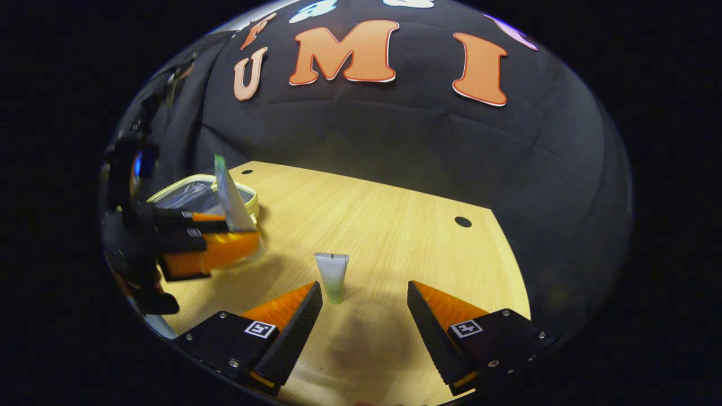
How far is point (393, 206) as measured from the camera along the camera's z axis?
0.518 metres

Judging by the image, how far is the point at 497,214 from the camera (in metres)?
0.531

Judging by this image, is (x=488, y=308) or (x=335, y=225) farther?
(x=335, y=225)

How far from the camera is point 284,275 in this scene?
0.926ft

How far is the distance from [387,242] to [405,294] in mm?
142

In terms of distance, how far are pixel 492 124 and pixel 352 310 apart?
596mm

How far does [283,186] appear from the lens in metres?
0.573

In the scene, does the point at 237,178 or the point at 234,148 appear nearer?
the point at 237,178

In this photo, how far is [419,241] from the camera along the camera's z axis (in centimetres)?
39.4

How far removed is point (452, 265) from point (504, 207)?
0.380 metres

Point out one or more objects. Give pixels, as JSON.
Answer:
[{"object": "suitcase", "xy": [197, 194]}, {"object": "small white-and-green tube", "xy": [333, 276]}]

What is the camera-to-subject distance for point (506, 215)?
0.513 meters

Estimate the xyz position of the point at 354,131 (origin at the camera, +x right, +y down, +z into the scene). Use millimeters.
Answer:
(-29, -277, 530)

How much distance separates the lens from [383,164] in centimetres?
57.9

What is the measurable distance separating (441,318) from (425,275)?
242 mm

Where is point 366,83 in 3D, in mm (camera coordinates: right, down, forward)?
(9, -406, 405)

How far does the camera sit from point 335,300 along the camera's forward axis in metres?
0.231

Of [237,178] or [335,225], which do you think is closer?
[335,225]
